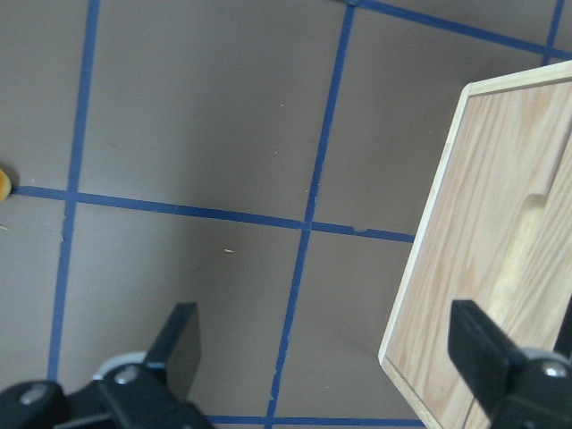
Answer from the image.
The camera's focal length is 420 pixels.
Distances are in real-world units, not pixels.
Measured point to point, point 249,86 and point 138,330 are 28.0 centimeters apart.
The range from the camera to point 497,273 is 34.5 centimeters.
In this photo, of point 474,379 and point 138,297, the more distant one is point 138,297.
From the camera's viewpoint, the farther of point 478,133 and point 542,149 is point 478,133.
